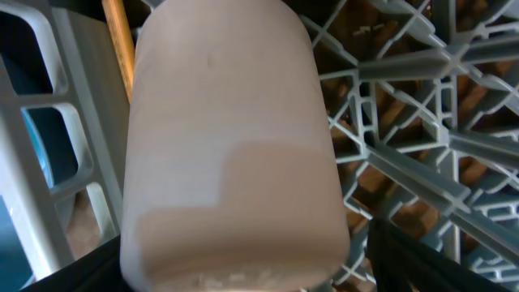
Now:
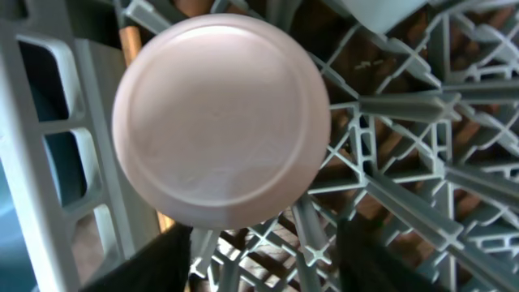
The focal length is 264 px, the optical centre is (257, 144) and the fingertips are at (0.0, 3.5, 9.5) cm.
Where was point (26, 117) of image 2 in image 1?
[3, 89]
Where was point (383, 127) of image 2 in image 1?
[385, 96]
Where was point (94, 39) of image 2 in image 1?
[74, 9]
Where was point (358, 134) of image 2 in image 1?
[358, 103]
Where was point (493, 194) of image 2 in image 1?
[501, 158]
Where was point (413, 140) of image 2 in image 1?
[416, 107]
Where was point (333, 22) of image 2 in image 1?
out of view
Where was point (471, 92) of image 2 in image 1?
[479, 50]
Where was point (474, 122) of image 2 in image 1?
[481, 86]
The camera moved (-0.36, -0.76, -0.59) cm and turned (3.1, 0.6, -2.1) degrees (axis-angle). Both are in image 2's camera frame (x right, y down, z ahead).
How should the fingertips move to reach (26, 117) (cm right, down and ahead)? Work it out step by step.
Same point in image 1: (3, 89)
Lens distortion: small
With the camera's turn undone = (3, 89) rotated by (-3.1, -0.6, 2.1) degrees = (2, 94)
Disparity in x = 2 - 26 = -24 px
Pixels from centre = 2 - 257 = -255 px
Depth = (focal length × move right - pixels from centre × move ahead) / disparity = (264 × (-0.36) - (-255) × (-0.59)) / (-24) = (-95.04 - 150.45) / (-24) = -245.49 / (-24) = 10.2 cm
Right of the camera = (x - centre x) × depth / focal length = (26 - 257) × 10.2 / 264 = -8.9 cm
Down from the camera = (y - centre y) × depth / focal length = (117 - 144) × 10.2 / 264 = -1.0 cm
From the fingertips = (right, down, depth) - fingertips = (-8.9, -1.0, 10.2) - (0.0, 3.5, 9.5) = (-8.9, -4.5, 0.7) cm
Between the fingers? no
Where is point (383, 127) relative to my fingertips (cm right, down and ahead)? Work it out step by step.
Same point in image 1: (385, 96)
Lens distortion: small
With the camera's turn undone = (385, 96) rotated by (-3.1, -0.6, 2.1) degrees = (382, 115)
Disparity in y = 115 - 127 = -12 px
Pixels from centre = 115 - 144 = -29 px
Depth = (focal length × move down - pixels from centre × move ahead) / disparity = (264 × (-0.76) - (-29) × (-0.59)) / (-12) = (-200.64 - 17.11) / (-12) = -217.75 / (-12) = 18.1 cm
Right of the camera = (x - centre x) × depth / focal length = (383 - 257) × 18.1 / 264 = 8.6 cm
Down from the camera = (y - centre y) × depth / focal length = (127 - 144) × 18.1 / 264 = -1.2 cm
From the fingertips = (right, down, depth) - fingertips = (8.6, -1.2, 18.1) - (0.0, 3.5, 9.5) = (8.6, -4.7, 8.6) cm
Between the fingers? no
